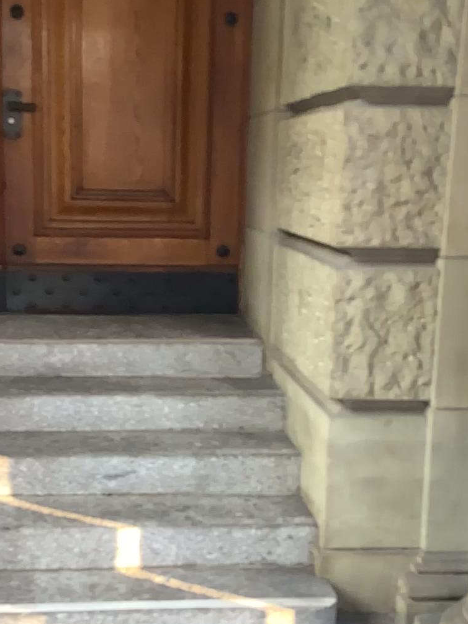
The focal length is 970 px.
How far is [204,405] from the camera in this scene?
396 centimetres

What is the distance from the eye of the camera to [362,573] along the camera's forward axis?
341cm

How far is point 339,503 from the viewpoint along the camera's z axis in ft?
11.1

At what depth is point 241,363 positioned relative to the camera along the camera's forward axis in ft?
14.0

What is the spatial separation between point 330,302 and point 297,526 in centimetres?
83

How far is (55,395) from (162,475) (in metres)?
0.62

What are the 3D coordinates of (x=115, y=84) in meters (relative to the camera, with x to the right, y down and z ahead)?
(-0.57, -1.09, 4.66)

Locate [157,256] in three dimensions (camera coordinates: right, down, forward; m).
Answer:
(-0.38, -0.28, 4.84)

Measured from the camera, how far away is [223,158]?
4780 millimetres

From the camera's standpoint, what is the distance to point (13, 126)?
4619 millimetres

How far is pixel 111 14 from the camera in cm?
460

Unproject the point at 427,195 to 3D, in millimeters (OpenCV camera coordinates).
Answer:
(631, -378, 3227)

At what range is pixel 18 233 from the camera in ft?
15.4

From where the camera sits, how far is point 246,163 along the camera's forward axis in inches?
185
